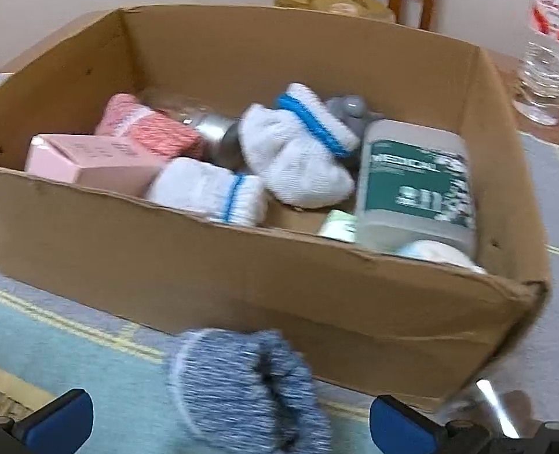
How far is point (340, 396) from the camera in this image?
19.7 cm

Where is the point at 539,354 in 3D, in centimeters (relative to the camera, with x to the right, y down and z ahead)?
(15.5, 6.8, 21.3)

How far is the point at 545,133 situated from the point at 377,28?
0.250 meters

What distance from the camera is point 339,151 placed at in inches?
10.48

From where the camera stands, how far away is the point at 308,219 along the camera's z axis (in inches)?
10.98

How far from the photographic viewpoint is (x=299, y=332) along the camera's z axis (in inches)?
6.44

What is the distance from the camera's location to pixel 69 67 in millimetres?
275

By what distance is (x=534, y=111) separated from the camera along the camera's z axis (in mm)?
405

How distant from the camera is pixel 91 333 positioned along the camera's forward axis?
0.218 metres

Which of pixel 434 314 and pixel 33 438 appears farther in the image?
pixel 434 314

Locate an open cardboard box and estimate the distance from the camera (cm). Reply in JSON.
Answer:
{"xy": [248, 276], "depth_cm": 14.7}

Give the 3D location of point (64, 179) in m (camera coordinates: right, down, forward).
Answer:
(-0.099, -0.025, 0.183)

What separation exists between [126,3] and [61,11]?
0.871 feet

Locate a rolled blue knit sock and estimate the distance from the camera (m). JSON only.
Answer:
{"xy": [248, 398], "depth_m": 0.126}

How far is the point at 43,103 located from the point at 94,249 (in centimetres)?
15.8

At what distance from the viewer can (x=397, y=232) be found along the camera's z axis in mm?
199

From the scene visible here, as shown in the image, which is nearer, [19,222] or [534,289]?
[534,289]

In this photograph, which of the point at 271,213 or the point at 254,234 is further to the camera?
the point at 271,213

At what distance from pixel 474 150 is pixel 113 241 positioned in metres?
0.214
